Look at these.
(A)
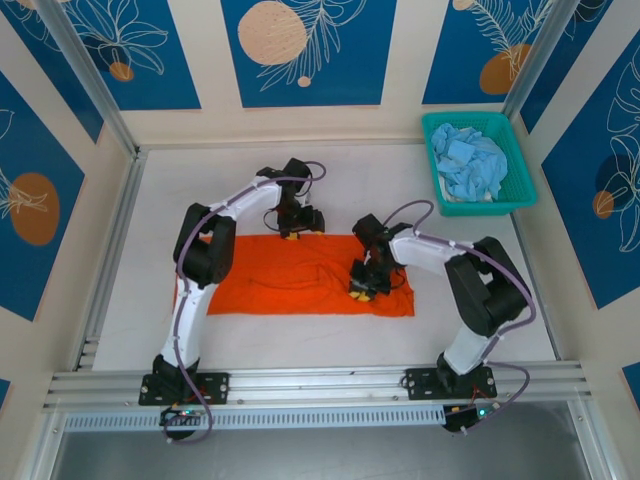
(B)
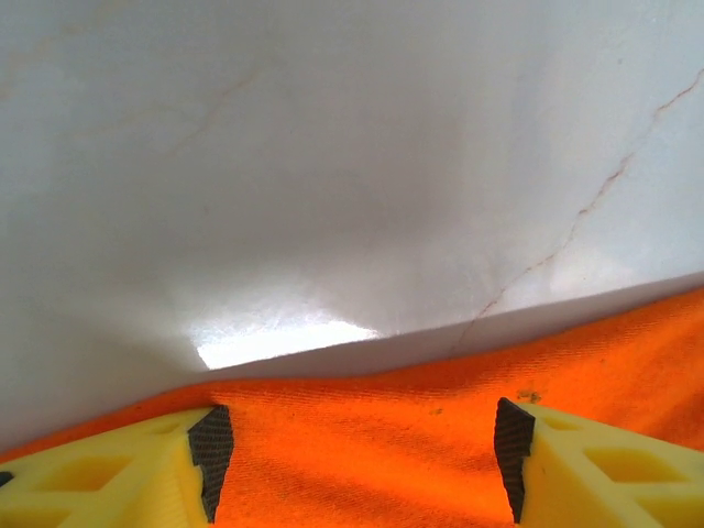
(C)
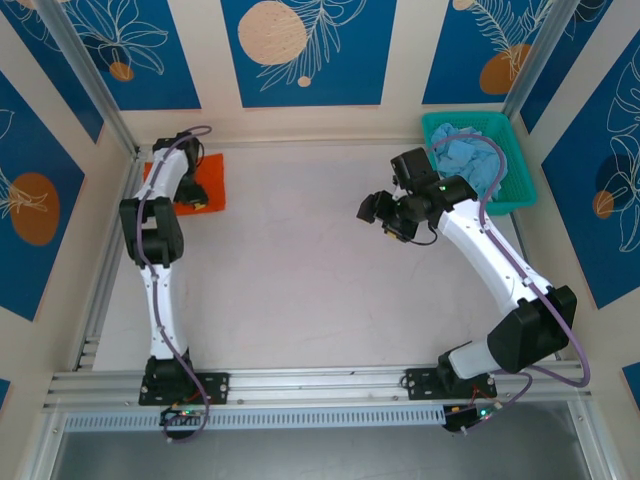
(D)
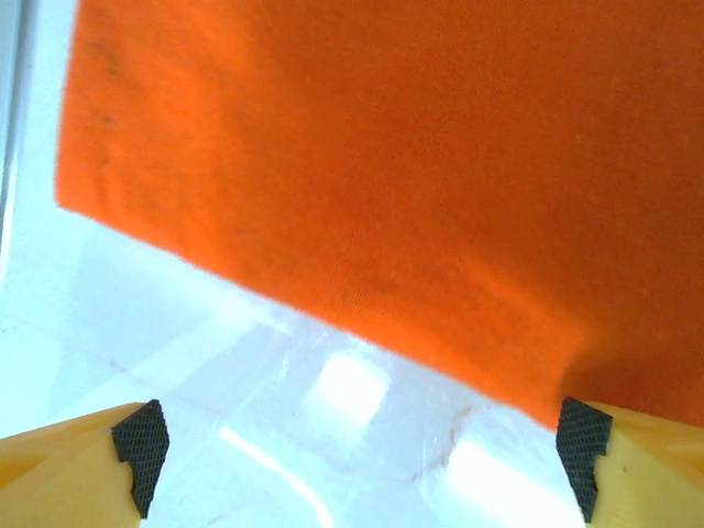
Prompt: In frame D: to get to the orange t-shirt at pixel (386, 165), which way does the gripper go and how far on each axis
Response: Right: 0.007 m, up: 0.047 m, forward: 0.039 m

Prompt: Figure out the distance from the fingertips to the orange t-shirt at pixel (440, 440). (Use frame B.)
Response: Approximately 0.033 m

